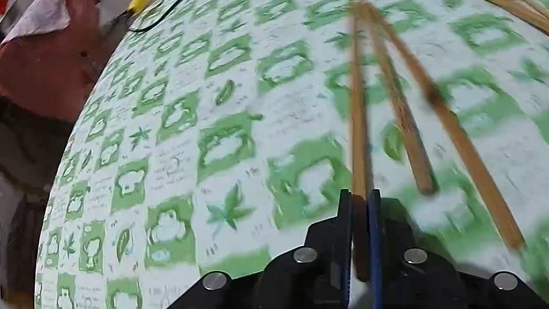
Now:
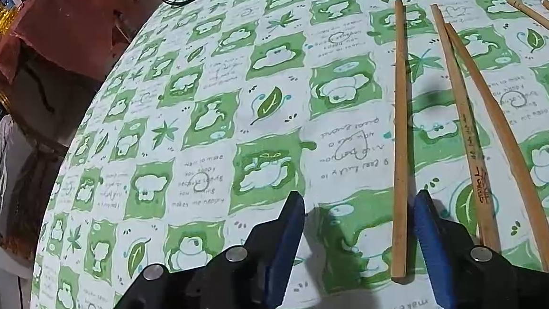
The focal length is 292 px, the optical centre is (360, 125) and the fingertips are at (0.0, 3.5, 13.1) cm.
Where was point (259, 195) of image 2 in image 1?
[220, 164]
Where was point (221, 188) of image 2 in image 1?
[189, 166]
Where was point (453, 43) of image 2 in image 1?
[374, 17]
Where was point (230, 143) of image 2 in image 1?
[195, 130]
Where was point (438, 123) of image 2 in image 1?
[362, 79]
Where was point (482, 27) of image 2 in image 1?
[403, 0]
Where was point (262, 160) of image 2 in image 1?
[221, 137]
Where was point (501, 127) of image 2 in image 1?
[418, 73]
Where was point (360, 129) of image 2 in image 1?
[297, 96]
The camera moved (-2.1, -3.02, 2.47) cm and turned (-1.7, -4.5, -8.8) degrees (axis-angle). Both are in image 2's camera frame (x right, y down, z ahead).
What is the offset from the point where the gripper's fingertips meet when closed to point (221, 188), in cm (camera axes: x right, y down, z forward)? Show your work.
In image 1: (189, 166)
Lens distortion: too large to triangulate
Estimated depth ≈ 14.5 cm
Right of the camera ≈ -7.6 cm
Down from the camera ≈ 3.4 cm
Offset = (right, down, depth) − fingertips = (-7.6, 3.4, 14.5) − (0.0, 3.5, 13.1) = (-7.6, -0.1, 1.4) cm
Between the fingers? no
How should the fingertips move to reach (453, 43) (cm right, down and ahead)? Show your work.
In image 1: (374, 17)
Lens distortion: too large to triangulate
Estimated depth ≈ 18.6 cm
Right of the camera ≈ 6.3 cm
Down from the camera ≈ -5.6 cm
Offset = (right, down, depth) − fingertips = (6.3, -5.6, 18.6) − (0.0, 3.5, 13.1) = (6.3, -9.1, 5.5) cm
Between the fingers? no
